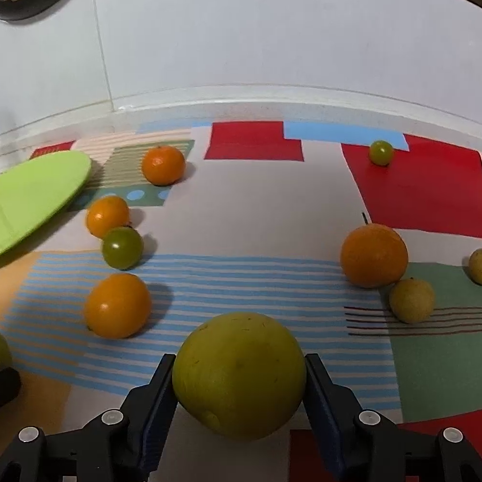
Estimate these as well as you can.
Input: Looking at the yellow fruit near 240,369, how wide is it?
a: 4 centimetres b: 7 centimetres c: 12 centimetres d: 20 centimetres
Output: a
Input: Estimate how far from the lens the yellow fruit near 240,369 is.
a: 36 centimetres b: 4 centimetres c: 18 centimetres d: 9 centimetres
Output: d
